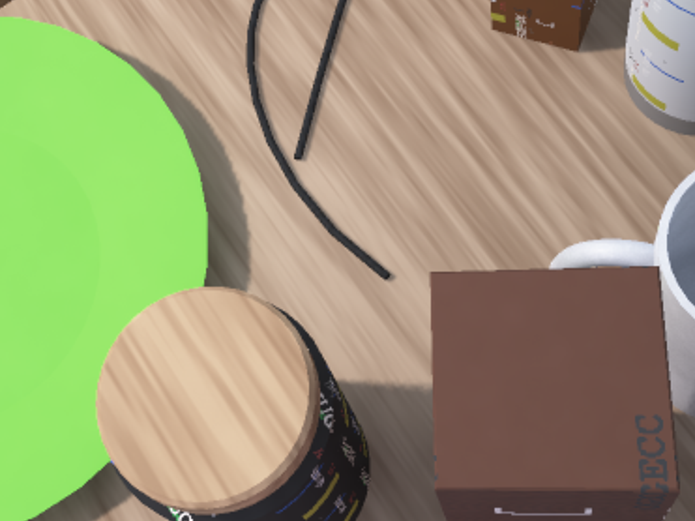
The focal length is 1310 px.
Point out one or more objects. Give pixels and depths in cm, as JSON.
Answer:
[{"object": "box", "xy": [551, 415], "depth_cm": 38.4}]

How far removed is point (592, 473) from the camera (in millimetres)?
378

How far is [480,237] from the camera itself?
23.64 inches

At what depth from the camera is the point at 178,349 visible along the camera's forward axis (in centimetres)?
45.0

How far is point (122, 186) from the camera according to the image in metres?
0.621

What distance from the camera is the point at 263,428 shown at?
0.437m

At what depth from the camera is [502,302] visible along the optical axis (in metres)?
0.397
